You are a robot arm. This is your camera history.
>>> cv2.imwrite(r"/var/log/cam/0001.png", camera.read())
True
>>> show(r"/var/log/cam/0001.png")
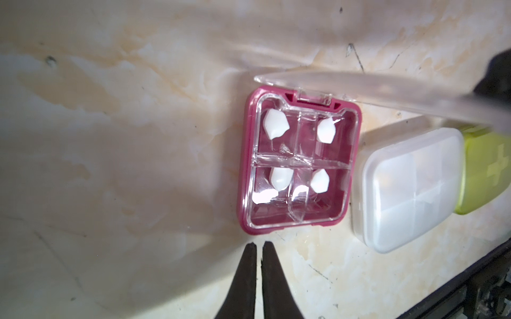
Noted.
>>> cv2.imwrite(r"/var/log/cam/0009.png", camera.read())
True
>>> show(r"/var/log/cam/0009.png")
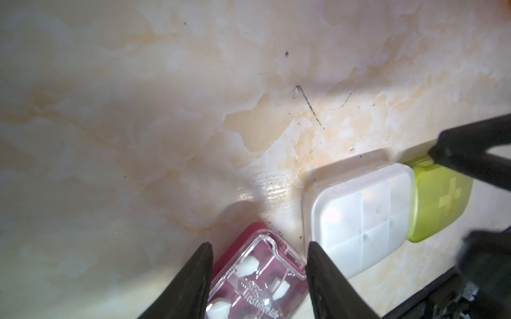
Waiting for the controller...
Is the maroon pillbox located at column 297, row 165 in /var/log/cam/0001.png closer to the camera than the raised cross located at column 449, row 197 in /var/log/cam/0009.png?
Yep
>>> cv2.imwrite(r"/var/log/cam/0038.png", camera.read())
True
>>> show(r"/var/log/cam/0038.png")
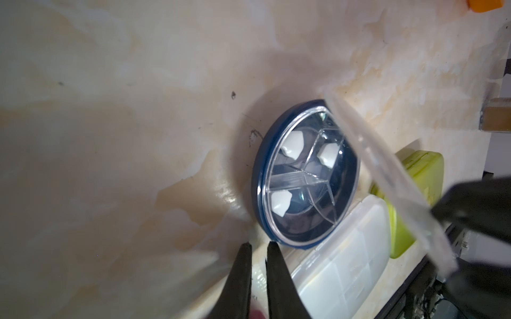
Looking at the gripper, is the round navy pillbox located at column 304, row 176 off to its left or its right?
Right
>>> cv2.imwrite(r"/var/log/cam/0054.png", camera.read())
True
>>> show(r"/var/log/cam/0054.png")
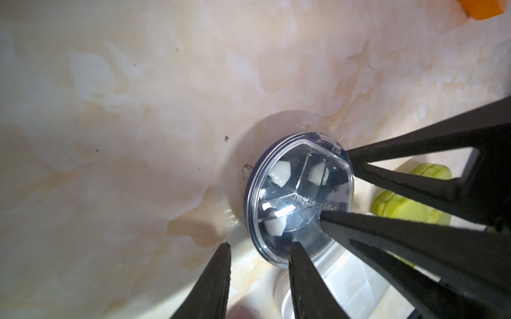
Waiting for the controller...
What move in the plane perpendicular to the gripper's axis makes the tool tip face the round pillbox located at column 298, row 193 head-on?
Right by 1in, up by 1in
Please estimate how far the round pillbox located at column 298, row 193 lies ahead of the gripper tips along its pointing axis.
Approx. 1in
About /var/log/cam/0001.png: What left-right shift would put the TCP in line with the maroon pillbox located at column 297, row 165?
Right by 1in
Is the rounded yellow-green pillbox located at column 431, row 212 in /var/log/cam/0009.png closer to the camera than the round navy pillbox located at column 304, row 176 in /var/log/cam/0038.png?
Nope
